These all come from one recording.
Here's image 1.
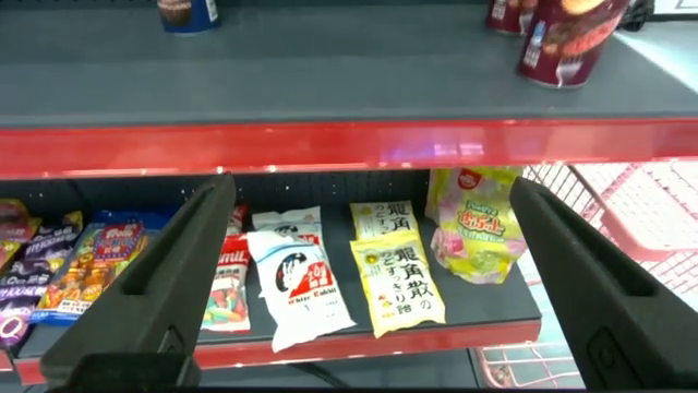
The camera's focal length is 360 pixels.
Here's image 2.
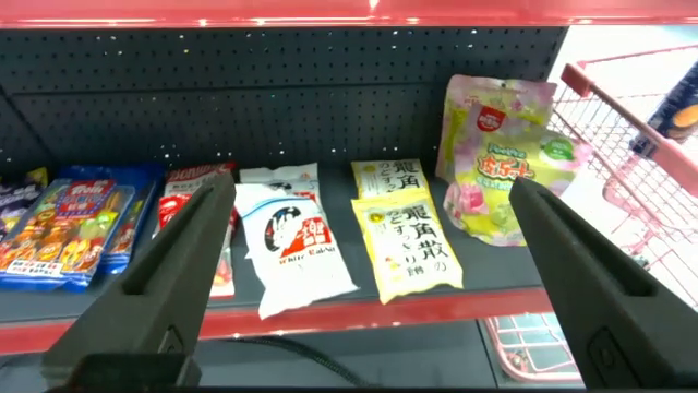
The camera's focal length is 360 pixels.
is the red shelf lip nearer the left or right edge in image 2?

left

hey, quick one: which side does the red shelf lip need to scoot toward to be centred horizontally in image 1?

right

